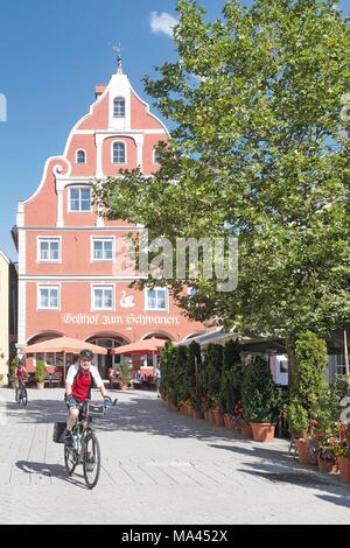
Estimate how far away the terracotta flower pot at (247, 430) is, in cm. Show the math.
Edges: (245, 422), (247, 439)
Actual size ~ 36.0 cm
Size in pixels = sqrt((247 - 245)**2 + (439 - 422)**2) = 17 px
Focal length ~ 740 px
Depth = focal length * actual size / size in pixels = 740 * 36.0 / 17 = 1567.1 cm
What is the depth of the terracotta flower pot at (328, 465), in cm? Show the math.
Edges: (317, 464), (338, 468)
Actual size ~ 31.6 cm
Size in pixels = sqrt((338 - 317)**2 + (468 - 464)**2) = 21 px
Depth = focal length * actual size / size in pixels = 740 * 31.6 / 21 = 1113.5 cm
